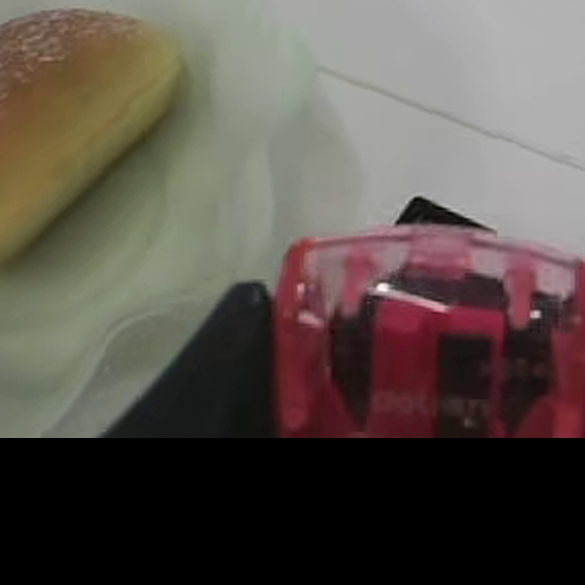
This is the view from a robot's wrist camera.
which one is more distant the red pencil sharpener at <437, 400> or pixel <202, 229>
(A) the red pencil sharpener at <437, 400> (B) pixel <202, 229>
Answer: B
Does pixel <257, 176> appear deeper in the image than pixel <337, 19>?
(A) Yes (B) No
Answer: B
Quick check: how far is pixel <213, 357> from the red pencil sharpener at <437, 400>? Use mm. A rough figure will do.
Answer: 25 mm
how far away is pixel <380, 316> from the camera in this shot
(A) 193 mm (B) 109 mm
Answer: B
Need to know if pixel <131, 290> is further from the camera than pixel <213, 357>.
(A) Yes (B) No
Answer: A
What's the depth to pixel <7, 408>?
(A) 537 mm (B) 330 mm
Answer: B
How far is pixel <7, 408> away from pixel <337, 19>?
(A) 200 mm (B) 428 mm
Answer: A
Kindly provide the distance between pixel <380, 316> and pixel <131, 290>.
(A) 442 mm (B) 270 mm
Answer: B
